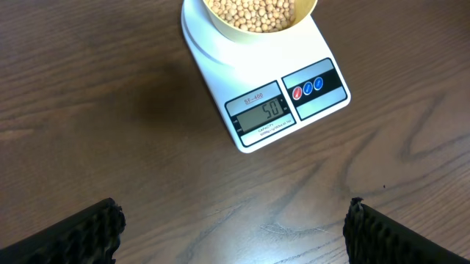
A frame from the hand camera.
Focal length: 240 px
the bowl near (x=240, y=36) up/down offset (gripper frame) (metres; use signs: + is down) = -0.055
finger-to-scale near (x=276, y=83) gap (metres) = 0.204
gripper advance to level with the bowl near (x=240, y=36) (metres) = 0.173
